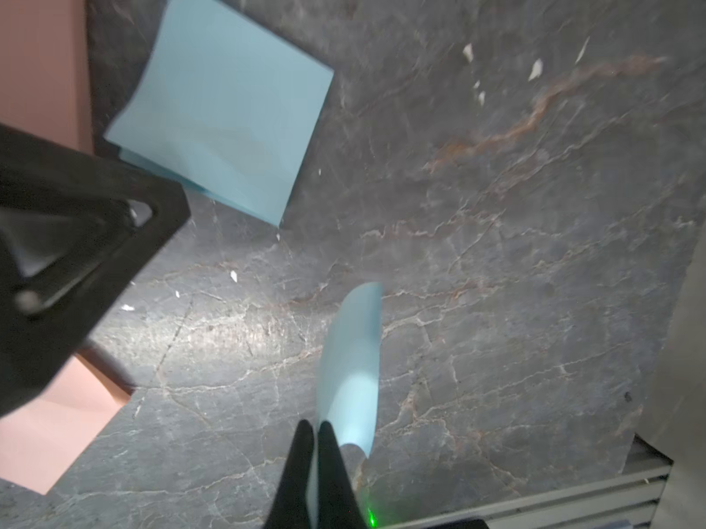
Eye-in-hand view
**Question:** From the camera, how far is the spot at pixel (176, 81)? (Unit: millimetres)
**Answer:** 139 millimetres or so.

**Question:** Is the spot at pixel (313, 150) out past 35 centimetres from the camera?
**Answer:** nope

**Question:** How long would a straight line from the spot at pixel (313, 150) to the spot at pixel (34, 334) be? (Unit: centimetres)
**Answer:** Close to 14.1 centimetres.

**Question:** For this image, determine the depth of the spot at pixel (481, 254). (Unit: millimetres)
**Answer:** 222 millimetres.

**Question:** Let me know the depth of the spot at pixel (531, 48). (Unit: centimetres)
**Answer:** I'd say 19.7 centimetres.

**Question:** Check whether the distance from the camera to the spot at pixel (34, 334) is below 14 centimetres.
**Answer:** yep

